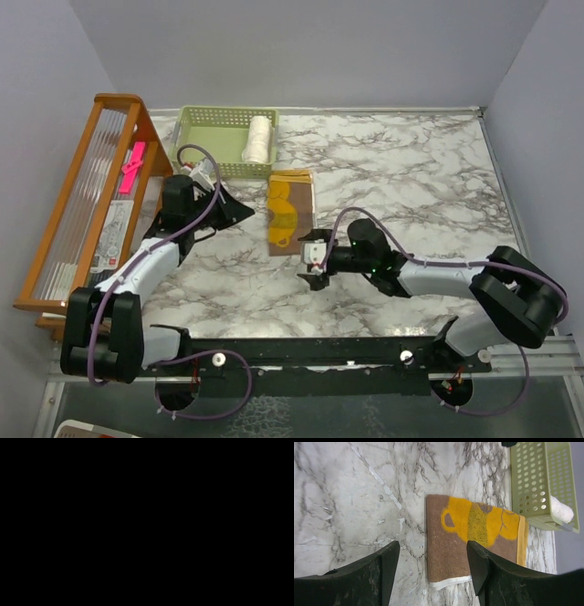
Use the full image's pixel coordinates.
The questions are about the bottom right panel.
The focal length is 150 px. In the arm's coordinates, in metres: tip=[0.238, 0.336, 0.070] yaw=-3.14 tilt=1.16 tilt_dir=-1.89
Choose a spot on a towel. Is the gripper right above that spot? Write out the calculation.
Towel: pixel (458, 541)
Going straight down, the gripper lands at: (408, 545)
Offset right in the picture ≈ 0.075 m
Offset up in the picture ≈ 0.008 m
Picture right, in the arm's axes = (cos(yaw), sin(yaw)) = (cos(-3.14), sin(-3.14)) = (-1.000, -0.002)
Picture up, in the arm's axes = (-sin(yaw), cos(yaw)) = (0.002, -1.000)
Move = offset right * picture right + offset up * picture up = 0.075 * (-1.000, -0.002) + 0.008 * (0.002, -1.000) = (-0.075, -0.008) m
New position = tip + move = (0.238, 0.336) + (-0.075, -0.008) = (0.163, 0.328) m
Distance to move = sqrt((-0.075)^2 + (-0.008)^2) = 0.075 m
Lined up (within 0.02 m)? 0.075 >= 0.02, so no
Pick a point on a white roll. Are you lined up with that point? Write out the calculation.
White roll: pixel (562, 510)
Going straight down, the gripper lands at: (408, 545)
Offset right in the picture ≈ 0.363 m
Offset up in the picture ≈ 0.089 m
Picture right, in the arm's axes = (cos(yaw), sin(yaw)) = (cos(-3.14), sin(-3.14)) = (-1.000, -0.002)
Picture up, in the arm's axes = (-sin(yaw), cos(yaw)) = (0.002, -1.000)
Move = offset right * picture right + offset up * picture up = 0.363 * (-1.000, -0.002) + 0.089 * (0.002, -1.000) = (-0.363, -0.090) m
New position = tip + move = (0.238, 0.336) + (-0.363, -0.090) = (-0.125, 0.246) m
Distance to move = sqrt((-0.363)^2 + (-0.090)^2) = 0.374 m
Lined up (within 0.02 m)? 0.374 >= 0.02, so no
